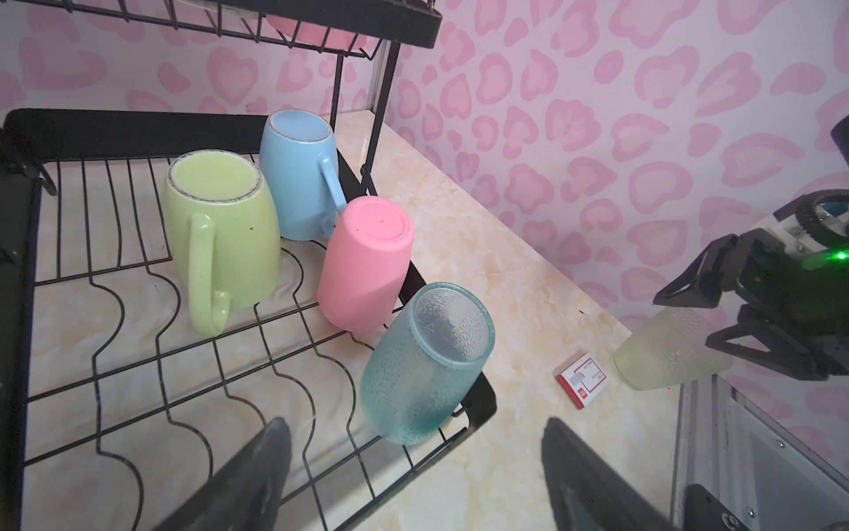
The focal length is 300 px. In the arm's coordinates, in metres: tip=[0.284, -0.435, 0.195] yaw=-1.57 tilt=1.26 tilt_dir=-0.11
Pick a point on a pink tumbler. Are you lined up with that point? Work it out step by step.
Pink tumbler: at (362, 267)
Going straight down, the gripper lands at: (339, 508)
Gap right in the picture ~ -0.018 m (measured parallel to the ground, though from here the point appears right of the landing spot)
Gap up in the picture ~ 0.129 m
Picture right, in the arm's axes = (cos(yaw), sin(yaw)) = (cos(-1.57), sin(-1.57)) = (0.001, -1.000)
Picture up, in the arm's axes = (-sin(yaw), cos(yaw)) = (1.000, 0.001)
Move = gap right * picture right + gap up * picture up = -0.018 * (0.001, -1.000) + 0.129 * (1.000, 0.001) = (0.129, 0.018) m
New position = tip + move = (0.284, -0.435) + (0.129, 0.018) = (0.413, -0.417) m
Length of the move = sqrt(0.129**2 + 0.018**2) = 0.130 m
Lined up (within 0.02 m)? 0.130 >= 0.02, so no
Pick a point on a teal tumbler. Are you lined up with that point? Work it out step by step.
Teal tumbler: at (427, 363)
Going straight down, the gripper lands at: (339, 508)
Gap right in the picture ~ 0.026 m
Gap up in the picture ~ 0.052 m
Picture right, in the arm's axes = (cos(yaw), sin(yaw)) = (cos(-1.57), sin(-1.57)) = (0.001, -1.000)
Picture up, in the arm's axes = (-sin(yaw), cos(yaw)) = (1.000, 0.001)
Move = gap right * picture right + gap up * picture up = 0.026 * (0.001, -1.000) + 0.052 * (1.000, 0.001) = (0.052, -0.026) m
New position = tip + move = (0.284, -0.435) + (0.052, -0.026) = (0.336, -0.461) m
Length of the move = sqrt(0.052**2 + (-0.026)**2) = 0.058 m
Lined up (within 0.02 m)? 0.058 >= 0.02, so no
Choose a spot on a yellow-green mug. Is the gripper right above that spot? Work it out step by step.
Yellow-green mug: at (220, 229)
Going straight down, the gripper lands at: (339, 508)
Gap right in the picture ~ -0.117 m
Gap up in the picture ~ 0.127 m
Picture right, in the arm's axes = (cos(yaw), sin(yaw)) = (cos(-1.57), sin(-1.57)) = (0.001, -1.000)
Picture up, in the arm's axes = (-sin(yaw), cos(yaw)) = (1.000, 0.001)
Move = gap right * picture right + gap up * picture up = -0.117 * (0.001, -1.000) + 0.127 * (1.000, 0.001) = (0.127, 0.117) m
New position = tip + move = (0.284, -0.435) + (0.127, 0.117) = (0.411, -0.318) m
Length of the move = sqrt(0.127**2 + 0.117**2) = 0.173 m
Lined up (within 0.02 m)? 0.173 >= 0.02, so no
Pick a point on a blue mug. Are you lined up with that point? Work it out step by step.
Blue mug: at (296, 179)
Going straight down, the gripper lands at: (339, 508)
Gap right in the picture ~ -0.091 m
Gap up in the picture ~ 0.218 m
Picture right, in the arm's axes = (cos(yaw), sin(yaw)) = (cos(-1.57), sin(-1.57)) = (0.001, -1.000)
Picture up, in the arm's axes = (-sin(yaw), cos(yaw)) = (1.000, 0.001)
Move = gap right * picture right + gap up * picture up = -0.091 * (0.001, -1.000) + 0.218 * (1.000, 0.001) = (0.218, 0.091) m
New position = tip + move = (0.284, -0.435) + (0.218, 0.091) = (0.502, -0.344) m
Length of the move = sqrt(0.218**2 + 0.091**2) = 0.236 m
Lined up (within 0.02 m)? 0.236 >= 0.02, so no
